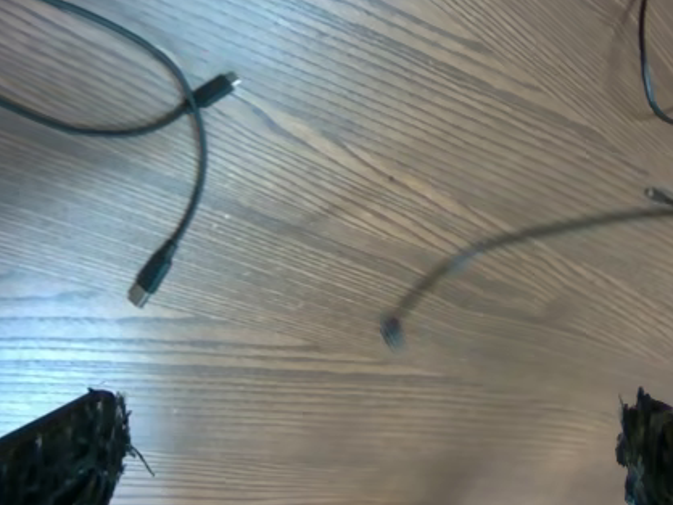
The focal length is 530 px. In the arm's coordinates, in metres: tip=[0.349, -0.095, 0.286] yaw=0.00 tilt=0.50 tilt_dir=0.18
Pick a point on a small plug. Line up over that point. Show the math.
Small plug: pixel (152, 274)
Spot straight below the gripper: (166, 142)
Offset right in the picture ~ -0.022 m
Offset up in the picture ~ -0.089 m
Picture right, in the arm's axes = (cos(yaw), sin(yaw)) = (cos(0.00), sin(0.00)) = (1.000, 0.000)
Picture up, in the arm's axes = (-sin(yaw), cos(yaw)) = (0.000, 1.000)
Move = offset right * picture right + offset up * picture up = -0.022 * (1.000, 0.000) + (-0.089) * (0.000, 1.000) = (-0.022, -0.089) m
Target = tip + move = (0.349, -0.095) + (-0.022, -0.089) = (0.327, -0.184) m
Length of the move = sqrt((-0.022)**2 + (-0.089)**2) = 0.092 m
Lined up already (within 0.02 m)? 0.092 >= 0.02, so no
